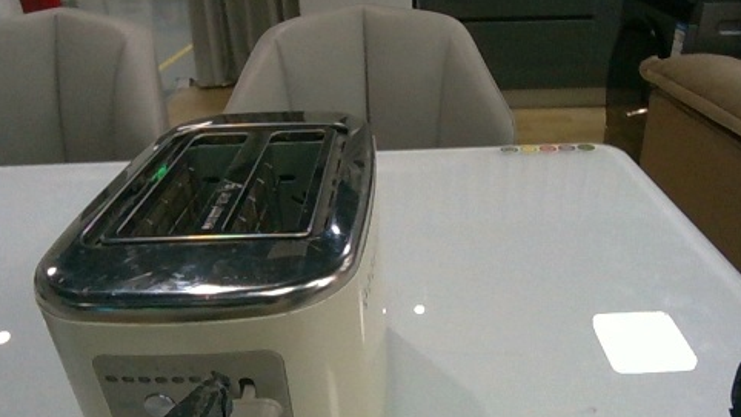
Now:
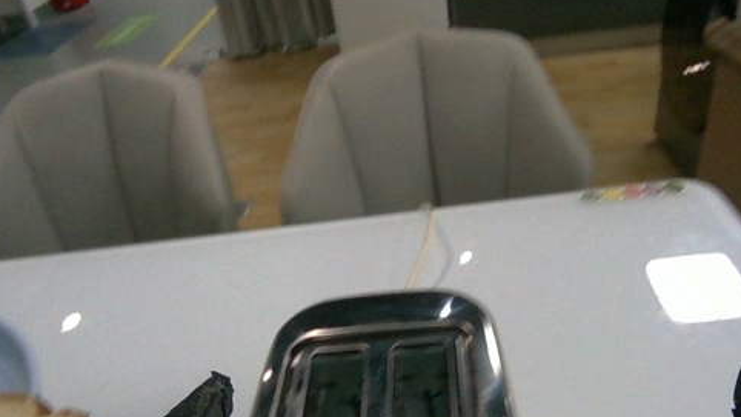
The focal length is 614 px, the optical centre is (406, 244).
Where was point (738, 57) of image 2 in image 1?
[668, 87]
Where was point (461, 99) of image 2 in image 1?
[399, 68]
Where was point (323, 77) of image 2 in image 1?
[270, 37]
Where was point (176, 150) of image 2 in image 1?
[119, 92]
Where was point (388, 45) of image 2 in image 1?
[334, 14]
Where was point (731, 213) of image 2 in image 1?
[635, 163]
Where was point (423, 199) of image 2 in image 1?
hidden
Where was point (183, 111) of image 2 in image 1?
[131, 56]
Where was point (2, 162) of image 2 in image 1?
out of view
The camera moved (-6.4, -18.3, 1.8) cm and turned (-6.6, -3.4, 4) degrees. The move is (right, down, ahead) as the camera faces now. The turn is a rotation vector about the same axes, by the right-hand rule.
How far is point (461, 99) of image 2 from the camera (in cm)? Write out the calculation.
Match in image 1: (399, 68)
Lens distortion: small
Corrected for the turn = (399, 68) rotated by (6.6, 3.4, -4) degrees = (421, -12)
Parallax in y = -12 − 99 = -111 px
Pixels from centre = -12 − 244 = -256 px
Depth = (focal length × move down − pixels from centre × move ahead) ÷ parallax = (614 × (-18.3) − (-256) × 1.8) ÷ (-111) = (-11236.2 − (-460.8)) ÷ (-111) = -10775.4 ÷ (-111) = 97.1 cm
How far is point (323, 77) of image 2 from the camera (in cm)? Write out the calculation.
Match in image 1: (270, 37)
Lens distortion: small
Corrected for the turn = (270, 37) rotated by (6.6, 3.4, -4) degrees = (285, -33)
Parallax in y = -33 − 77 = -110 px
Pixels from centre = -33 − 244 = -277 px
Depth = (focal length × move down − pixels from centre × move ahead) ÷ parallax = (614 × (-18.3) − (-277) × 1.8) ÷ (-110) = (-11236.2 − (-498.6)) ÷ (-110) = -10737.6 ÷ (-110) = 97.6 cm
